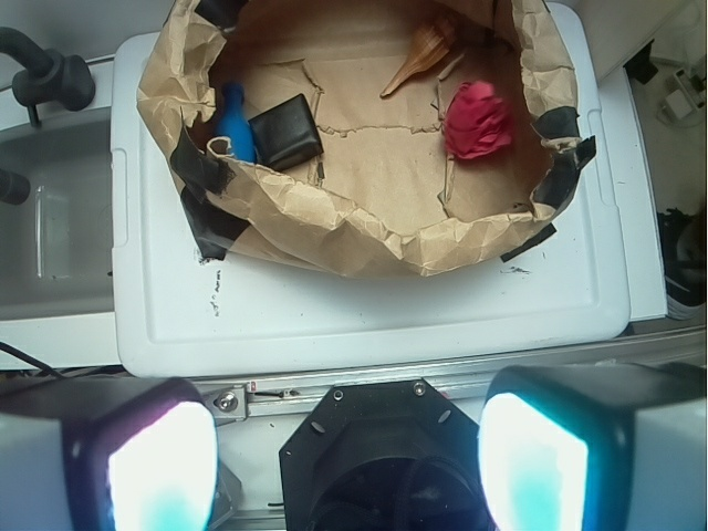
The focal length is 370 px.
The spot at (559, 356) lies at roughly 287mm from the camera.
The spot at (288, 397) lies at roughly 283mm from the camera.
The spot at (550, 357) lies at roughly 287mm from the camera.
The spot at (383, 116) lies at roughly 303mm from the camera.
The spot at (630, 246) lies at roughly 295mm from the camera.
